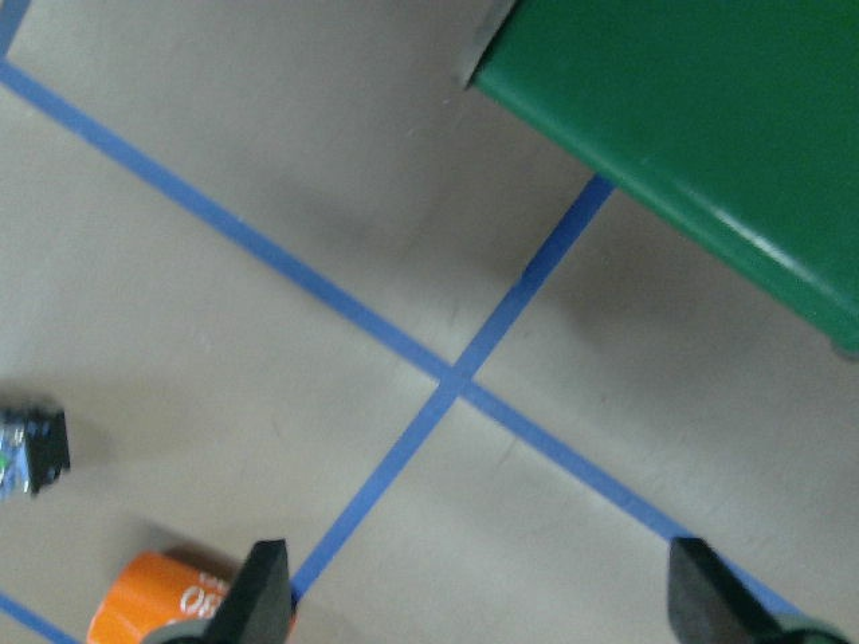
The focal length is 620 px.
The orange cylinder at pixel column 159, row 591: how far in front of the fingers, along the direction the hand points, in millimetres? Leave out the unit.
106

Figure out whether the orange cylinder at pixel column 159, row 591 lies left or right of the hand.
left

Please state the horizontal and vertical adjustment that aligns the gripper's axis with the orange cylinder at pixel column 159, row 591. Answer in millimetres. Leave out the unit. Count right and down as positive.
(-133, 71)

